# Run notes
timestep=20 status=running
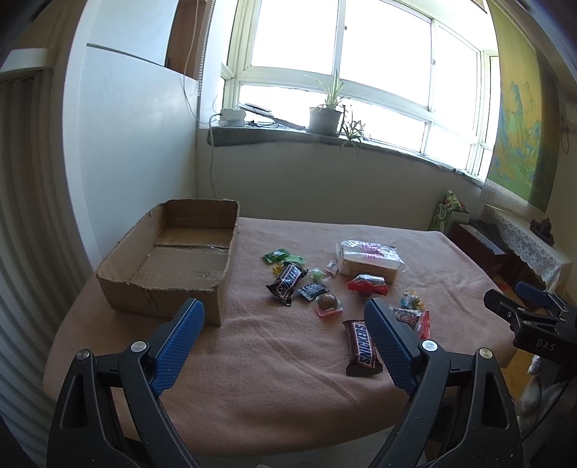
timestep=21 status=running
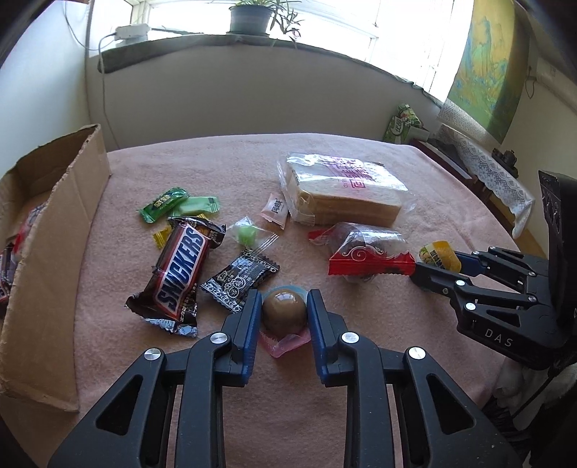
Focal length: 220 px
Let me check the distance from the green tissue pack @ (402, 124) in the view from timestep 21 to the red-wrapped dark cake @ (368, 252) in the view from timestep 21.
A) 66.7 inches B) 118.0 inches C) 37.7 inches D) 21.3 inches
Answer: C) 37.7 inches
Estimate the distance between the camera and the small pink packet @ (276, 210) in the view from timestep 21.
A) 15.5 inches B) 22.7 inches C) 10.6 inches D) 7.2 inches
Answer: D) 7.2 inches
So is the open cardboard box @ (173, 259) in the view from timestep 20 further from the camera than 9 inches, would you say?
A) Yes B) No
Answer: A) Yes
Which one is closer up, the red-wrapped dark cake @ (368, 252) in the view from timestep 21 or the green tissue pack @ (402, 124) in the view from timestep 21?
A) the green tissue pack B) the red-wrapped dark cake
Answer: B) the red-wrapped dark cake
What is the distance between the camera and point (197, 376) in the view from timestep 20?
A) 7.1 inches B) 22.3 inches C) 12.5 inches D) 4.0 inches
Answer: A) 7.1 inches
